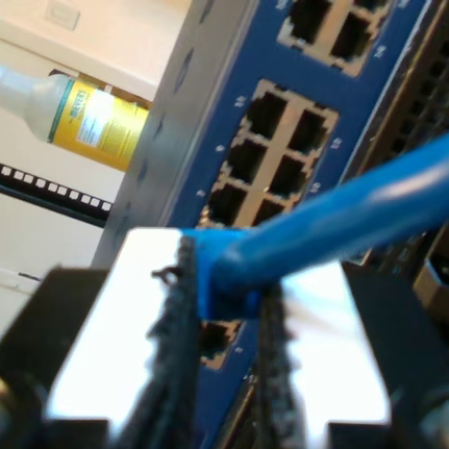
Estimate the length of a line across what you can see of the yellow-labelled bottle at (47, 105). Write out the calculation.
Physical size ≈ 6.7 cm
Endpoints: (36, 136), (59, 74)
Size in the image = √((59 − 36)² + (136 − 74)²) = 66 px
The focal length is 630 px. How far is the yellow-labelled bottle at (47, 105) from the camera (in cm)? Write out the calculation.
Distance = focal length × physical size ÷ size in the image = 630 × 6.7 ÷ 66 = 64.0 cm
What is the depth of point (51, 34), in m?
2.786
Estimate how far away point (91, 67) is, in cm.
283.3
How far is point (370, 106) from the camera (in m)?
0.187
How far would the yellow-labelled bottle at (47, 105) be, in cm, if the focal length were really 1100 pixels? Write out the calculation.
Distance = focal length × physical size ÷ size in the image = 1100 × 6.7 ÷ 66 = 111.7 cm
